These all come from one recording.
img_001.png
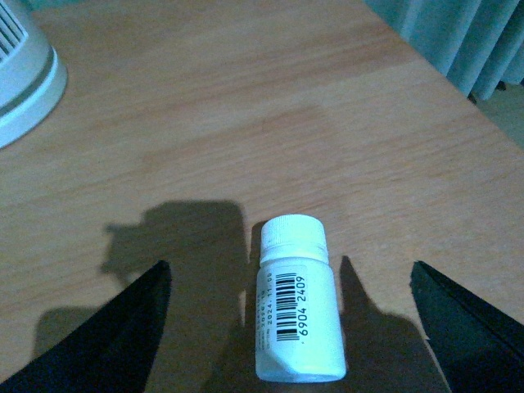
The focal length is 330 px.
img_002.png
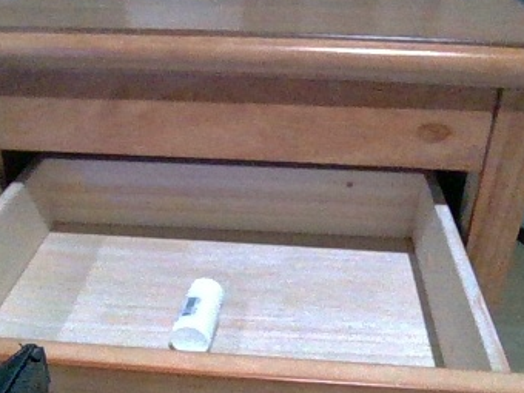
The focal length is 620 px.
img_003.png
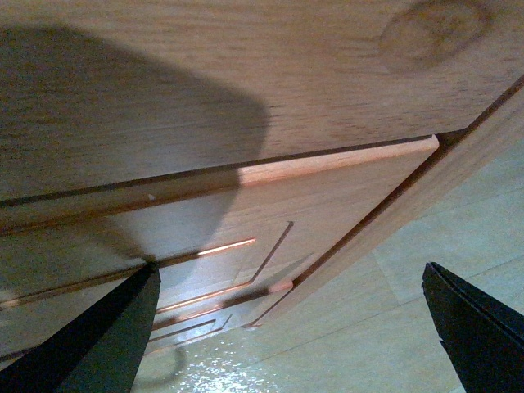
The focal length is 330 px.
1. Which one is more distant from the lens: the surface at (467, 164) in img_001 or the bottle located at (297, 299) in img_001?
In terms of distance to the camera, between the surface at (467, 164) in img_001 and the bottle located at (297, 299) in img_001 the larger belongs to the surface at (467, 164) in img_001.
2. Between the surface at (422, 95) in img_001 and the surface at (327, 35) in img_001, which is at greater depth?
Out of the surface at (422, 95) in img_001 and the surface at (327, 35) in img_001, the one further from the camera is the surface at (327, 35) in img_001.
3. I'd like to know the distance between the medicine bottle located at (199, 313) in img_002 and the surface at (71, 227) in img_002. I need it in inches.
The surface at (71, 227) in img_002 lies at a distance from the medicine bottle located at (199, 313) in img_002 of about 7.5 inches.
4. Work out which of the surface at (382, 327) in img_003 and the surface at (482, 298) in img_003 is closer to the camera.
Of the surface at (382, 327) in img_003 and the surface at (482, 298) in img_003, the shallower in depth is the surface at (482, 298) in img_003.
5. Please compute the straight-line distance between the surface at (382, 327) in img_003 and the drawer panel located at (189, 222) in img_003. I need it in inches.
Between the surface at (382, 327) in img_003 and the drawer panel located at (189, 222) in img_003, the distance is 19.0 inches.
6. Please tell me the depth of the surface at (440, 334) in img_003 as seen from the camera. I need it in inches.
The camera's distance to the surface at (440, 334) in img_003 comes out to 3.7 inches.
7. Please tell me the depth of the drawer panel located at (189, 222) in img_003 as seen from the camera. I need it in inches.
Seen from the camera, the drawer panel located at (189, 222) in img_003 lies at a depth of 3.2 inches.
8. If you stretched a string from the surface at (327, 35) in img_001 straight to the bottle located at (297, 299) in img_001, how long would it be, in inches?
A string stretched from the surface at (327, 35) in img_001 to the bottle located at (297, 299) in img_001 would measure 8.4 inches.
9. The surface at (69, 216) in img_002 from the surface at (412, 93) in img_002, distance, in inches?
As the crow flies, the surface at (69, 216) in img_002 to the surface at (412, 93) in img_002 is 12.1 inches.
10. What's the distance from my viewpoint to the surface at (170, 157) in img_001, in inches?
In camera coordinates, the surface at (170, 157) in img_001 has a depth of 7.3 inches.
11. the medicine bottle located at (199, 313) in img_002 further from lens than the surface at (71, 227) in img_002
no
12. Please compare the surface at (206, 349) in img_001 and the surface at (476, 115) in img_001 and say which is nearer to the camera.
Looking at the surface at (206, 349) in img_001 and the surface at (476, 115) in img_001, what sits nearer the lens is the surface at (206, 349) in img_001.
